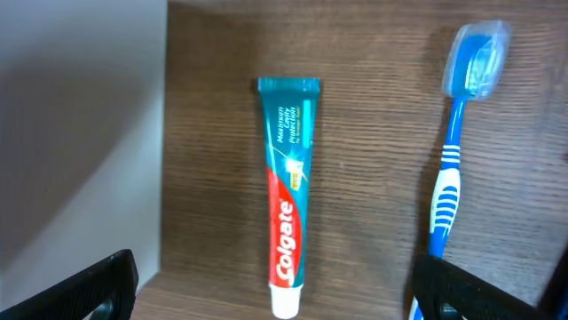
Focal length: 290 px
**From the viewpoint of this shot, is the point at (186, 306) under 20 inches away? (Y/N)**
Y

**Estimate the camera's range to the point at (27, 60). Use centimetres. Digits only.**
10

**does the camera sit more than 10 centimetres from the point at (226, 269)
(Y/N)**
Y

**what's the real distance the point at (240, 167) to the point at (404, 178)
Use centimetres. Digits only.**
10

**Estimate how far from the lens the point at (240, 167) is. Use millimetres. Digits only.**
184

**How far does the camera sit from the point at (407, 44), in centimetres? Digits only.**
16

